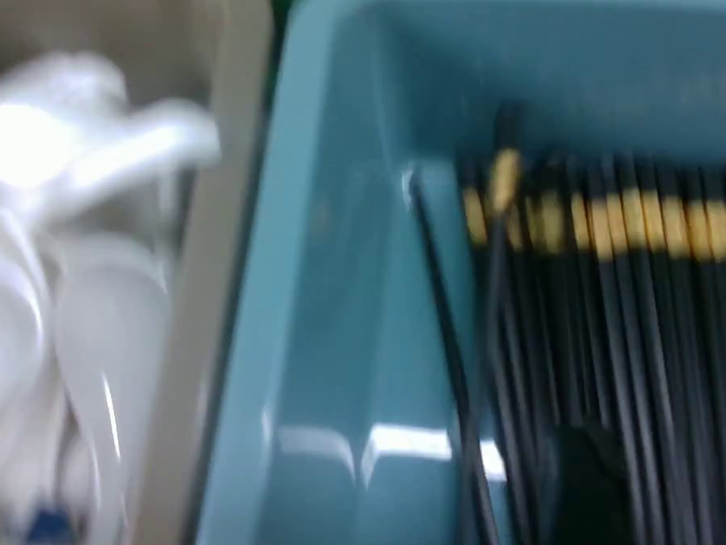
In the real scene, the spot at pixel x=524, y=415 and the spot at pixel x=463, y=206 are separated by 0.090 m, point to point.
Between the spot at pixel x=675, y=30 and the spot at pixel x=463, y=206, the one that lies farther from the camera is the spot at pixel x=463, y=206.
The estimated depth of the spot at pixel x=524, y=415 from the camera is 0.268 m.
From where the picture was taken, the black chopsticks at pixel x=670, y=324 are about 0.269 m away.
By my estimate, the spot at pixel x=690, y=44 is 0.241 m from the camera.
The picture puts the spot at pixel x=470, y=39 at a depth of 0.257 m.
